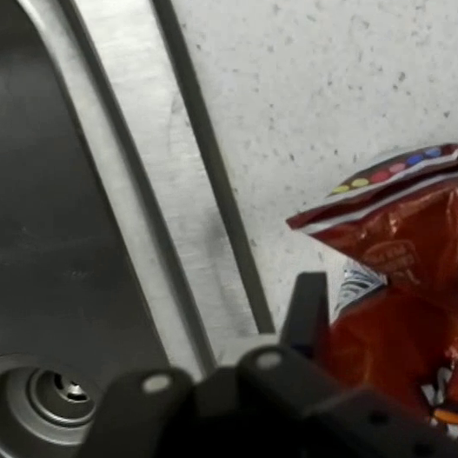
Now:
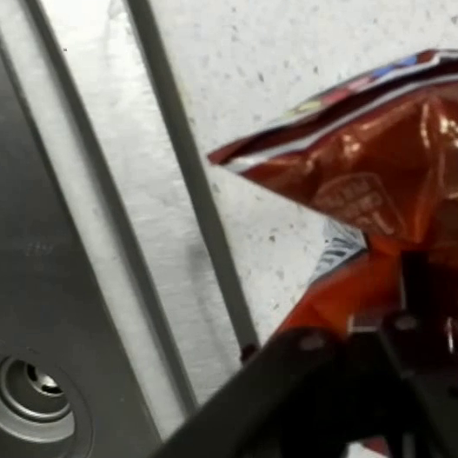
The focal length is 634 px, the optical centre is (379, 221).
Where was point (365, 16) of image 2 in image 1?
[376, 112]
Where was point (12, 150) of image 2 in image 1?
[53, 190]
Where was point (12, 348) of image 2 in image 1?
[47, 362]
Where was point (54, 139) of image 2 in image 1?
[121, 204]
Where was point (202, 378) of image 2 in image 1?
hidden
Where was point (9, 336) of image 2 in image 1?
[45, 352]
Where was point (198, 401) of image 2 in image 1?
hidden
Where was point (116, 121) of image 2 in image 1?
[174, 191]
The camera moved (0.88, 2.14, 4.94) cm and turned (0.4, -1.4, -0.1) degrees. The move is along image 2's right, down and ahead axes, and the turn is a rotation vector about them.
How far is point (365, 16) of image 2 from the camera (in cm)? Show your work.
Match in image 1: (376, 112)
Lens distortion: small
With the camera's turn undone = (376, 112) rotated by (-0.4, 1.4, 0.1) degrees = (392, 117)
Shift in y = 117 - 16 = 101 px
Pixels from centre = 117 - 221 = -104 px
Depth = (focal length * move down - pixels from centre * move ahead) / shift = (634 * 2.14 - (-104) * 4.94) / 101 = (1356.76 - (-513.76)) / 101 = 1870.52 / 101 = 18.5 cm
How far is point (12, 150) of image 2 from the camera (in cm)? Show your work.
Match in image 1: (53, 190)
Lens distortion: small
With the camera's turn undone = (53, 190) rotated by (-0.4, 1.4, 0.1) degrees = (72, 194)
Shift in x = 72 - 12 = 60 px
Pixels from centre = 72 - 379 = -307 px
Depth = (focal length * move right - pixels from centre * move ahead) / shift = (634 * 0.88 - (-307) * 4.94) / 60 = (557.92 - (-1516.58)) / 60 = 2074.5 / 60 = 34.6 cm
